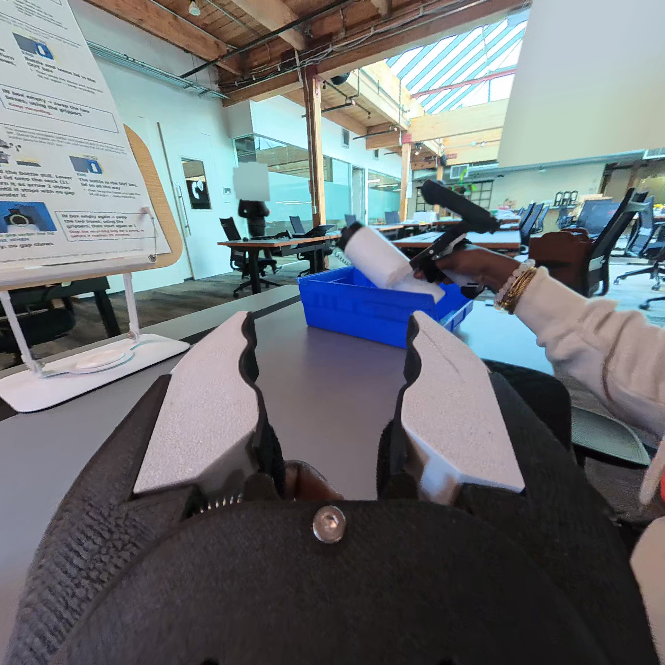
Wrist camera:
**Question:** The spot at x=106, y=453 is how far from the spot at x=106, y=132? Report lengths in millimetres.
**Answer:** About 578 mm.

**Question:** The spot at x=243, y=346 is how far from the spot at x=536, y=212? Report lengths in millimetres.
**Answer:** About 4003 mm.

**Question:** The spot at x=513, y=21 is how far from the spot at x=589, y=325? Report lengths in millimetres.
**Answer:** About 4783 mm.

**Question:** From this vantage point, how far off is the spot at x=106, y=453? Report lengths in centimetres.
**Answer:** The depth is 6.5 cm.

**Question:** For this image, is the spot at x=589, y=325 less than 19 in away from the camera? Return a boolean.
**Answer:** True

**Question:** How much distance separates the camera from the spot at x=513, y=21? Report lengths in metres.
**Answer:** The spot at x=513, y=21 sits about 3.134 m away.

